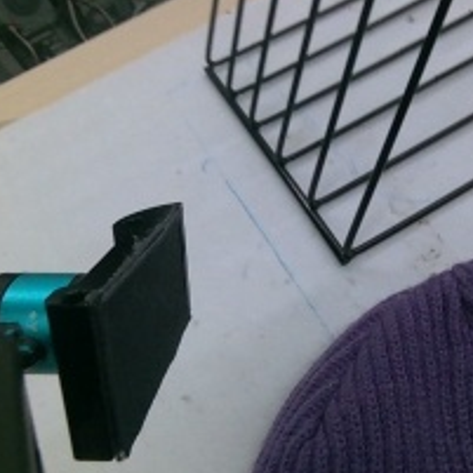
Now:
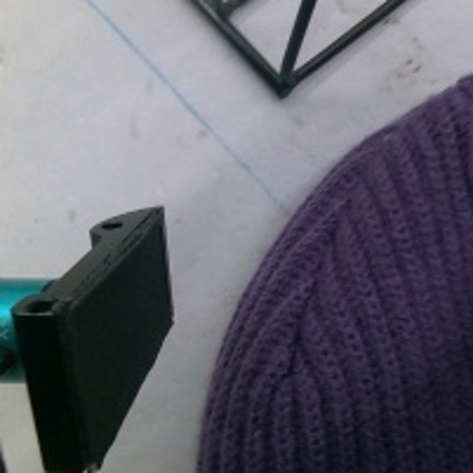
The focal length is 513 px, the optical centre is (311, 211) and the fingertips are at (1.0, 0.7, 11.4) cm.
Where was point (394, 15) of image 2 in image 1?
[426, 218]
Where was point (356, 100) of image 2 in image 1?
[392, 272]
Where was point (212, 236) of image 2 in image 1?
[282, 350]
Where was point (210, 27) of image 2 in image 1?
[304, 214]
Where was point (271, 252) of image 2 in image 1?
[317, 362]
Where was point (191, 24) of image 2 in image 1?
[293, 211]
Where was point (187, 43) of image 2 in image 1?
[288, 222]
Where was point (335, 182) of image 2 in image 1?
[364, 321]
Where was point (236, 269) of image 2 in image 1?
[294, 374]
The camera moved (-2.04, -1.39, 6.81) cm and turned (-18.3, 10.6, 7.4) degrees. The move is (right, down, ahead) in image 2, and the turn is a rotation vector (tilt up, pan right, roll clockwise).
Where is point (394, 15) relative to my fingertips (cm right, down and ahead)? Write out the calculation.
Match in image 1: (426, 218)
Lens distortion: small
Corrected for the turn = (426, 218) rotated by (18.3, -10.6, -7.4) degrees = (321, 42)
Parallax in x = 321 - 394 = -73 px
Pixels from centre = 321 - 311 = 10 px
Depth = (focal length × move right - pixels from centre × move ahead) / parallax = (513 × (-2.04) - 10 × 6.81) / (-73) = (-1046.52 - 68.1) / (-73) = -1114.62 / (-73) = 15.3 cm
Right of the camera = (x - centre x) × depth / focal length = (394 - 311) × 15.3 / 513 = 2.5 cm
Down from the camera = (y - centre y) × depth / focal length = (15 - 211) × 15.3 / 513 = -5.8 cm
From the fingertips = (right, down, depth) - fingertips = (2.5, -5.8, 15.3) - (1.0, 0.7, 11.4) = (1.5, -6.5, 3.9) cm
Would closing now pinch that exact spot? no
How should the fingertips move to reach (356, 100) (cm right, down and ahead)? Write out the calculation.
Match in image 1: (392, 272)
Lens distortion: small
Corrected for the turn = (392, 272) rotated by (18.3, -10.6, -7.4) degrees = (293, 102)
Parallax in x = 293 - 356 = -63 px
Pixels from centre = 293 - 311 = -18 px
Depth = (focal length × move right - pixels from centre × move ahead) / parallax = (513 × (-2.04) - (-18) × 6.81) / (-63) = (-1046.52 - (-122.58)) / (-63) = -923.94 / (-63) = 14.7 cm
Right of the camera = (x - centre x) × depth / focal length = (356 - 311) × 14.7 / 513 = 1.3 cm
Down from the camera = (y - centre y) × depth / focal length = (100 - 211) × 14.7 / 513 = -3.2 cm
From the fingertips = (right, down, depth) - fingertips = (1.3, -3.2, 14.7) - (1.0, 0.7, 11.4) = (0.3, -3.9, 3.3) cm
Would closing now pinch that exact spot? no
